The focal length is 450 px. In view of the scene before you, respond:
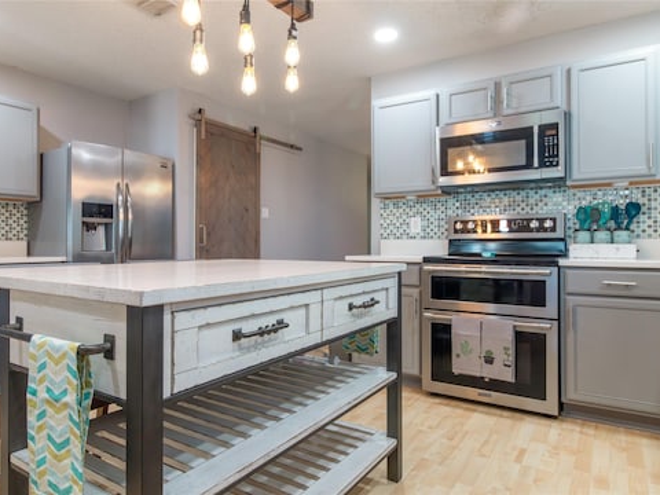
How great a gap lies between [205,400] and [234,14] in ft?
7.75

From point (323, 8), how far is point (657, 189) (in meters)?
2.38

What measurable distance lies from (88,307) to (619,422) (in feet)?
9.40

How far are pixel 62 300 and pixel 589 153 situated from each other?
3027 mm

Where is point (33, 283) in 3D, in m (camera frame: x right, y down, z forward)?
(-0.69, 0.08, 1.00)

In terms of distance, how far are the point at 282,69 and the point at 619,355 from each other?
3.09 m

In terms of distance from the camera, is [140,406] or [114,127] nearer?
[140,406]

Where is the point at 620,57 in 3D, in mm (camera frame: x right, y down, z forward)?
(1744, -1148, 2839)

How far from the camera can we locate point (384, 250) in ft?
12.8

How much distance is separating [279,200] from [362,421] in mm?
3412

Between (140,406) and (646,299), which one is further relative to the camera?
(646,299)

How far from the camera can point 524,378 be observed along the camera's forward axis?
109 inches

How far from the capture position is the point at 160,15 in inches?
108

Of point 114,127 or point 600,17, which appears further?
point 114,127

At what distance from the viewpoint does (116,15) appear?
8.94 feet

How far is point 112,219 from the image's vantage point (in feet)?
11.5

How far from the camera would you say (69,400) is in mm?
867

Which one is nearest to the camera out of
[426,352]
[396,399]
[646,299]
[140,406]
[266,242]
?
[140,406]

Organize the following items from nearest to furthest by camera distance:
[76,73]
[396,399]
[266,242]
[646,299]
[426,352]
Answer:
[396,399] < [646,299] < [426,352] < [76,73] < [266,242]

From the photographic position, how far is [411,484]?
191 cm

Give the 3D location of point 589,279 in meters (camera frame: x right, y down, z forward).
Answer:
(1.46, 0.18, 2.65)

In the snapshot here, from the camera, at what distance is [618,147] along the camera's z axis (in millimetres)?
2844

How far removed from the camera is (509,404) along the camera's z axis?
9.19 ft
